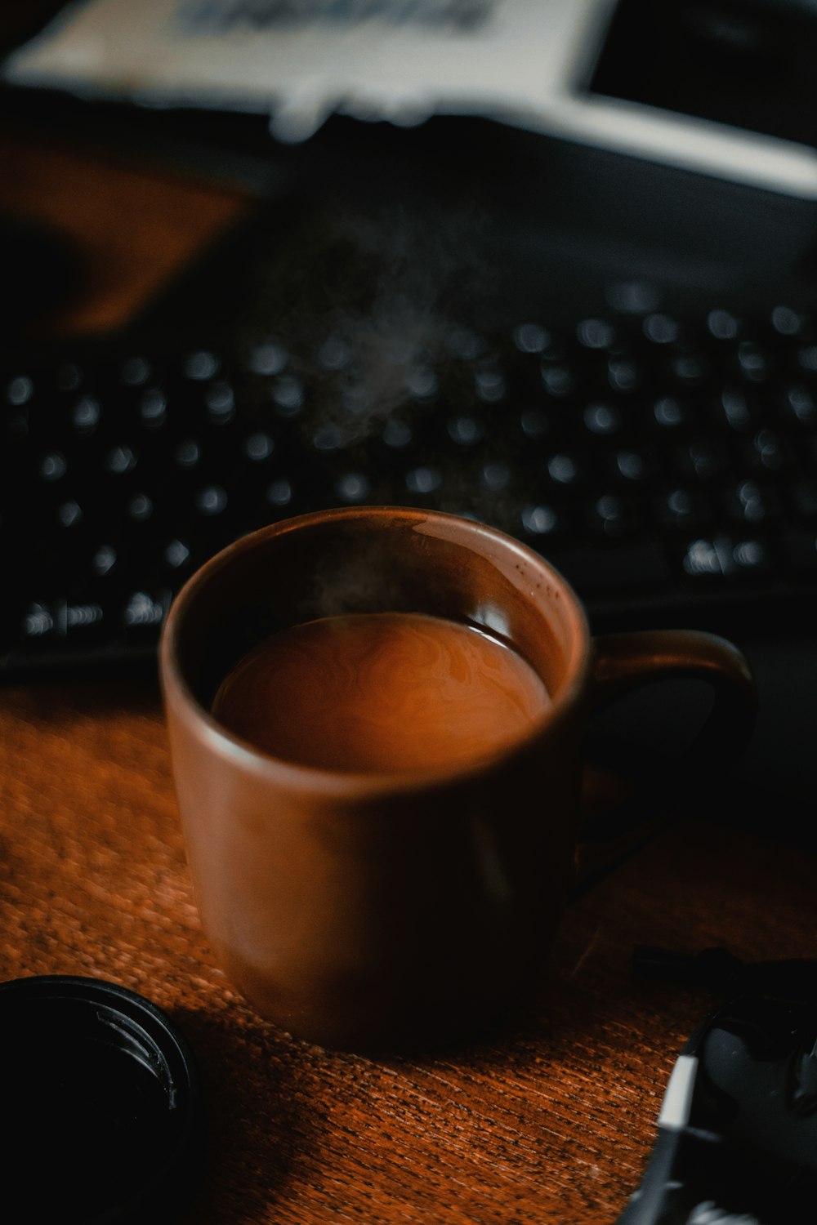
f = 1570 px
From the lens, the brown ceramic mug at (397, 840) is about 11 inches away.
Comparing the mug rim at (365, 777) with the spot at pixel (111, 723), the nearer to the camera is the mug rim at (365, 777).
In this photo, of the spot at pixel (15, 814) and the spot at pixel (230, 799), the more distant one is the spot at pixel (15, 814).
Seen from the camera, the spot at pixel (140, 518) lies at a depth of 17 inches.
